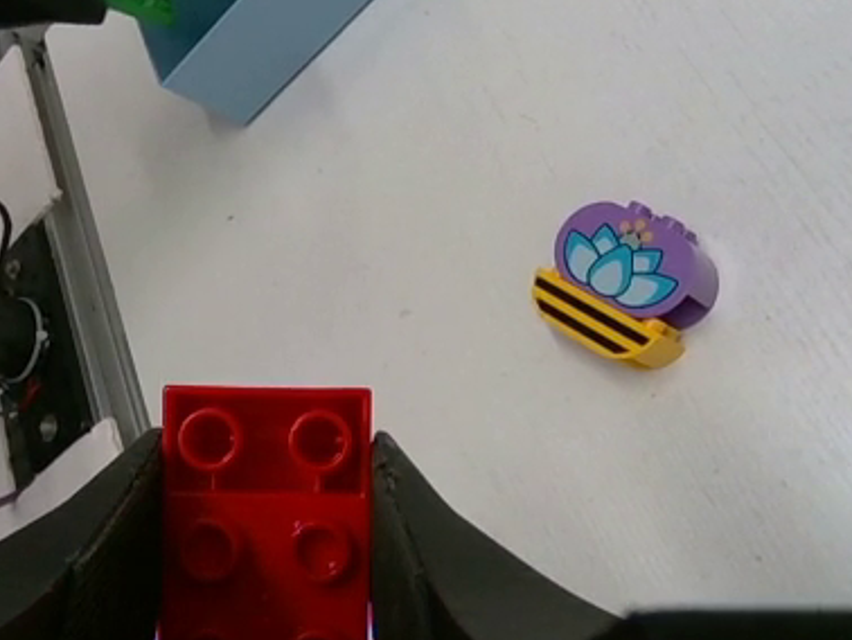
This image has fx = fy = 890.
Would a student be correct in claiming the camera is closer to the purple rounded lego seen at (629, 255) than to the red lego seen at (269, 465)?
no
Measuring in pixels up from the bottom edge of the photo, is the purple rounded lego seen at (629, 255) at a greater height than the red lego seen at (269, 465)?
yes
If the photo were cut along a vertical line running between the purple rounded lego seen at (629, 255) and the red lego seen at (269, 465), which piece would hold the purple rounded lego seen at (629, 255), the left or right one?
right
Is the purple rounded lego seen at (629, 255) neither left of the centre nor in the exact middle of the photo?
yes
